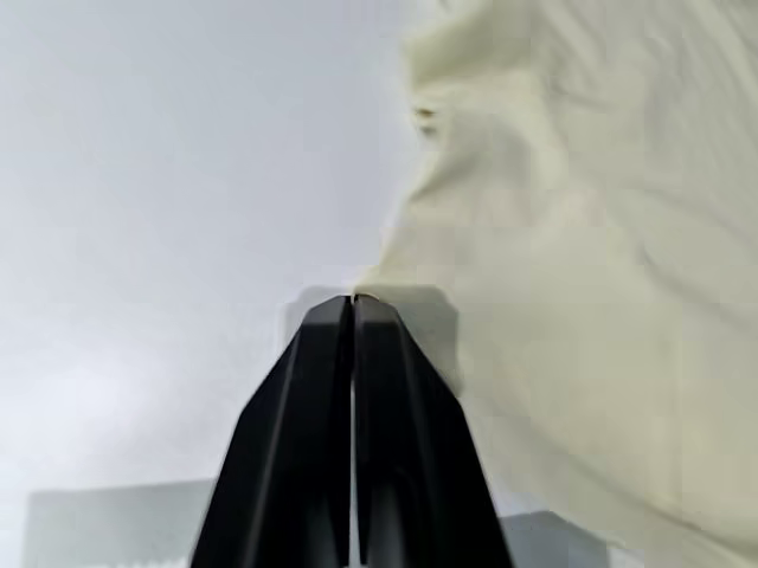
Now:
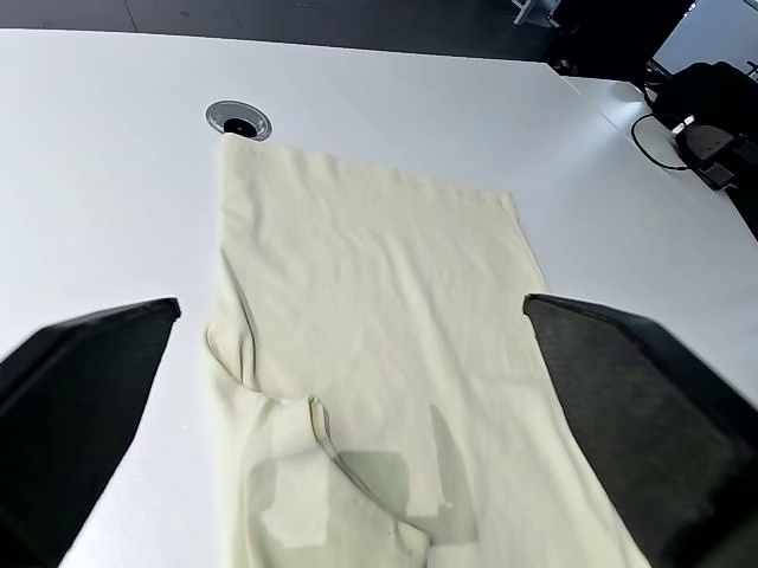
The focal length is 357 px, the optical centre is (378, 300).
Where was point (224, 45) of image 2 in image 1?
out of view
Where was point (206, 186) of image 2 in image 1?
out of view
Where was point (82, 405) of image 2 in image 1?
on the gripper
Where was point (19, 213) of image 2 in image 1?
out of view
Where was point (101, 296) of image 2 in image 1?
out of view
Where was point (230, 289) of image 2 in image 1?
out of view
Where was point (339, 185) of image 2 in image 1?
out of view
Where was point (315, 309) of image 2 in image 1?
out of view
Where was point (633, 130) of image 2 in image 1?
out of view
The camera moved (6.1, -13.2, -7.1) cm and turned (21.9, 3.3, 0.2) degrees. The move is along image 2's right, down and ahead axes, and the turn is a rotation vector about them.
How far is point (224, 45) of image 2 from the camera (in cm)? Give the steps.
Match in image 1: out of view, so can't triangulate
Estimated depth ≈ 44.1 cm
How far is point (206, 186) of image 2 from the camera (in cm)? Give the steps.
Match in image 1: out of view, so can't triangulate
Estimated depth ≈ 32.1 cm
